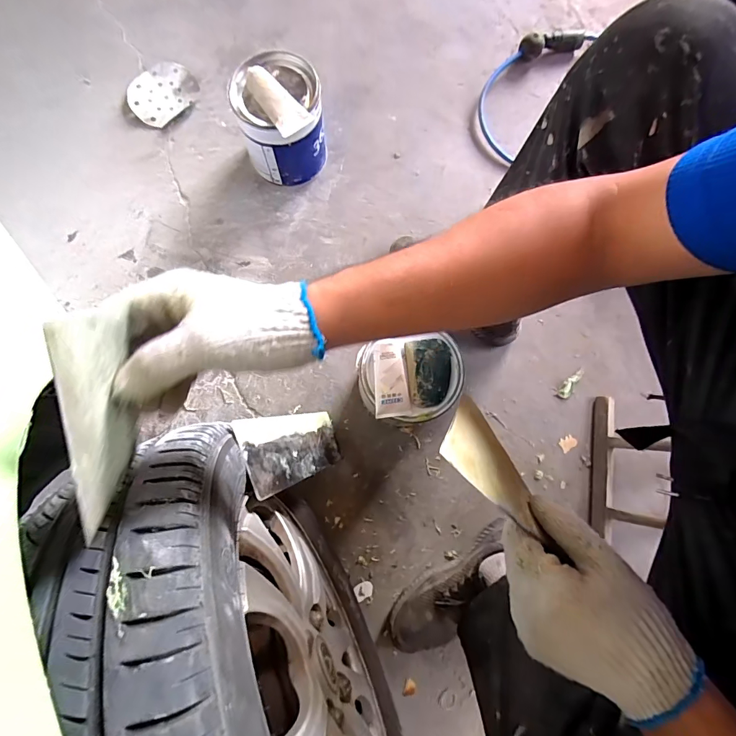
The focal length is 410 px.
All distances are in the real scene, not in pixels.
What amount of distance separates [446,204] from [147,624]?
79.6 centimetres

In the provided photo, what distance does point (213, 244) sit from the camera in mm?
776

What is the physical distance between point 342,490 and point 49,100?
1.008 m

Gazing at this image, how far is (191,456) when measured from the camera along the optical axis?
0.325 m

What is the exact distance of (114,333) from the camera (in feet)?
0.738

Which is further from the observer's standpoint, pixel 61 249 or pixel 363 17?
pixel 363 17

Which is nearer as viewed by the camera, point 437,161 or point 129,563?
point 129,563

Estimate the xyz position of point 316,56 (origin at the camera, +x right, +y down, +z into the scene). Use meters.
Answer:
(-0.109, -0.663, 0.865)

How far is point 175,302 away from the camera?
9.38 inches

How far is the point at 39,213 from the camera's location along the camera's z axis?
789 mm

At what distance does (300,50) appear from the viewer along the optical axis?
2.854 feet

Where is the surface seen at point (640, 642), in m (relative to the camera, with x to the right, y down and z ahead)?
(0.161, 0.162, 0.240)

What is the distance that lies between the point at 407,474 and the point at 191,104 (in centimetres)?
87.6

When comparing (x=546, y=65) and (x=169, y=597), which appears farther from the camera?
(x=546, y=65)

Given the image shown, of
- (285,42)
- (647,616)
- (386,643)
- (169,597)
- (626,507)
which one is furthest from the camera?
(285,42)

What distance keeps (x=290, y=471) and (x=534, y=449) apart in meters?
0.454

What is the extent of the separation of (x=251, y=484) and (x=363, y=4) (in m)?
1.058

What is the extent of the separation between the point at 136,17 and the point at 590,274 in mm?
1166

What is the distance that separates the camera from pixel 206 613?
0.751 ft

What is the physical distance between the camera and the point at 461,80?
880 millimetres

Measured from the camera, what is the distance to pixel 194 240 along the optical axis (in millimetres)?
782

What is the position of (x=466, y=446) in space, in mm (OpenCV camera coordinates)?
(67, 54, 277)

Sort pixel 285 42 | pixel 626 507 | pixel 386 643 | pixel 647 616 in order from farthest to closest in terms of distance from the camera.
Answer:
pixel 285 42 > pixel 626 507 > pixel 386 643 > pixel 647 616
